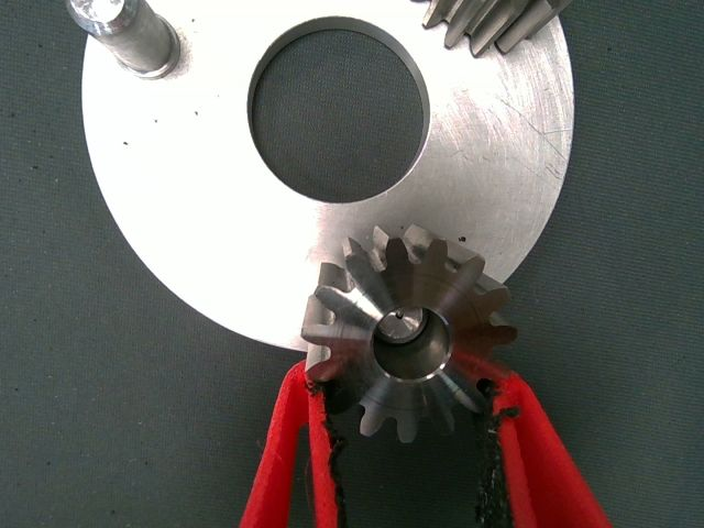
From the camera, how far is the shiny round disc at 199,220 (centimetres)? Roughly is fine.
12
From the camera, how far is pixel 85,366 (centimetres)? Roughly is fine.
12
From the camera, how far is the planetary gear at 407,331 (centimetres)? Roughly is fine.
9
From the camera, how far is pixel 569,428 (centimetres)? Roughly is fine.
14
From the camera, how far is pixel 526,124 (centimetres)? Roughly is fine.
12
